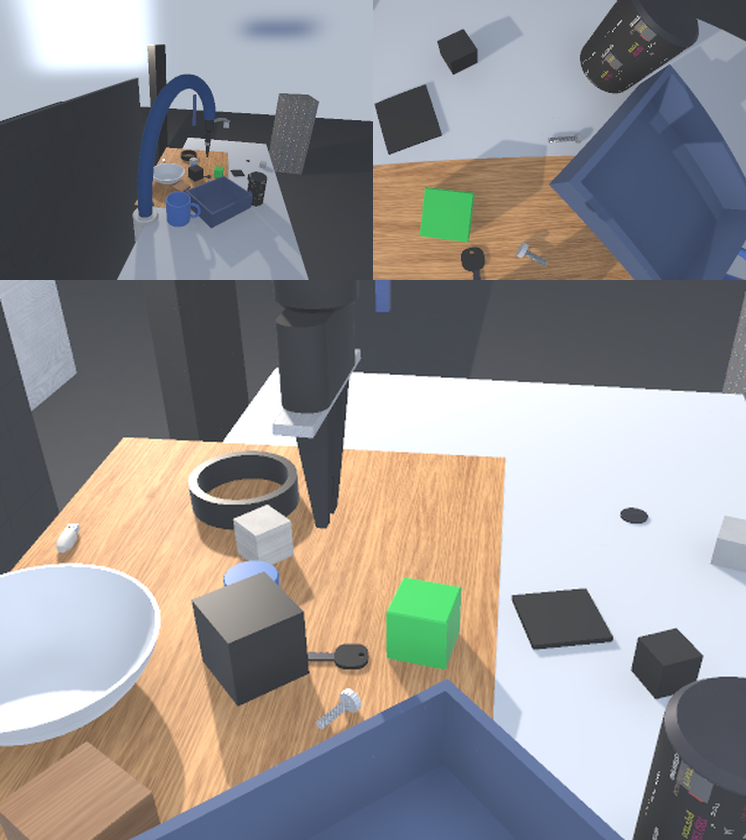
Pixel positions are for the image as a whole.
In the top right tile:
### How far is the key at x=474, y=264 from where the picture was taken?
22.6cm or so.

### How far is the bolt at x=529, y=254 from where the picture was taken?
23.7cm or so.

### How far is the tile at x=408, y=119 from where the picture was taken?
23.3cm or so.

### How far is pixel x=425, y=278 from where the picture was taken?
21.3cm or so.

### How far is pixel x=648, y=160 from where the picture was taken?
29.9cm or so.

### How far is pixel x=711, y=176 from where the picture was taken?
31.2cm or so.

